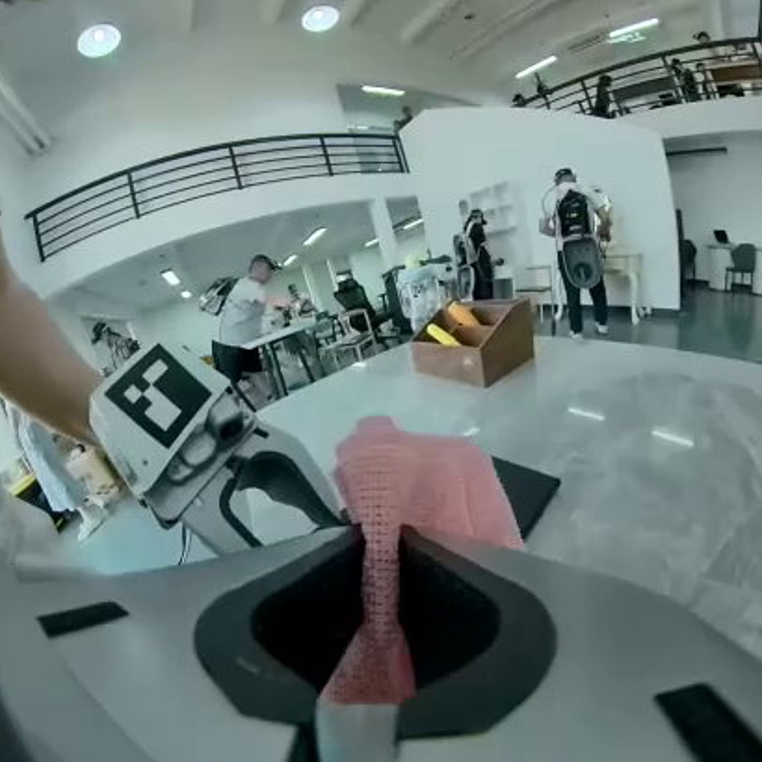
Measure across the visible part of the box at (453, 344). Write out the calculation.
Physical size ≈ 23.9 cm
Opposite edges: (411, 347), (532, 341)
Size in pixels = √((532 − 411)² + (347 − 341)²) = 121 px
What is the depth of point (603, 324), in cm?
240.2
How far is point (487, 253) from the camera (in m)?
3.28
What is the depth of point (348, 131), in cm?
380.3
